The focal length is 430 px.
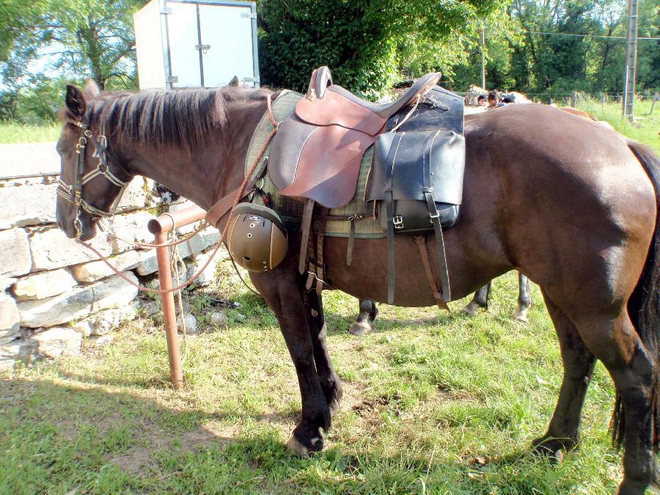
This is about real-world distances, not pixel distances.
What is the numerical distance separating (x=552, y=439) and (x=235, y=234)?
6.56 ft

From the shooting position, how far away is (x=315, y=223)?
2.04 meters

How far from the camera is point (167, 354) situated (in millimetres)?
3547

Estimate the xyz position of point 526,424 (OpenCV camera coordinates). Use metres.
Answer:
(1.16, 1.05, 2.54)

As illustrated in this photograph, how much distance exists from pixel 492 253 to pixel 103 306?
3.27 metres

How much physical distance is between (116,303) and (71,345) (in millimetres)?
481

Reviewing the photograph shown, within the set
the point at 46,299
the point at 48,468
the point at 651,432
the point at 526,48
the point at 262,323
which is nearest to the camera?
the point at 651,432

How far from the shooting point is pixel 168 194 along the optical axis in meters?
4.11

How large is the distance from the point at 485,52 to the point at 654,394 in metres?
22.3

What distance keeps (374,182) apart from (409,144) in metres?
0.22

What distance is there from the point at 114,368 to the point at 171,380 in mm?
543

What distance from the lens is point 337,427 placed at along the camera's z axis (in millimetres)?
2662

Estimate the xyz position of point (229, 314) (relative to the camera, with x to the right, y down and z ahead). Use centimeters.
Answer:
(-98, 65, 420)

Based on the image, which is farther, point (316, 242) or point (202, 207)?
point (202, 207)

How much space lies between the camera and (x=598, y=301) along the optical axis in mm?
1700

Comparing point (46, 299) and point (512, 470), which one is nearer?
point (512, 470)

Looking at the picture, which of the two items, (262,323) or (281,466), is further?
(262,323)

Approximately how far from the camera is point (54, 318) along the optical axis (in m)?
3.40

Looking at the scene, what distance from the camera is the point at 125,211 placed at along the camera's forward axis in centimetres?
385

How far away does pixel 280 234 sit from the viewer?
1.99 m

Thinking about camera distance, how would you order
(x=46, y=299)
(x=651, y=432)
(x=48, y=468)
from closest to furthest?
1. (x=651, y=432)
2. (x=48, y=468)
3. (x=46, y=299)

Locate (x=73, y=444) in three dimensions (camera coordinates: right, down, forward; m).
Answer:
(-1.48, 1.14, 2.48)

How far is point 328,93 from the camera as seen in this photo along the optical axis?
2.22m
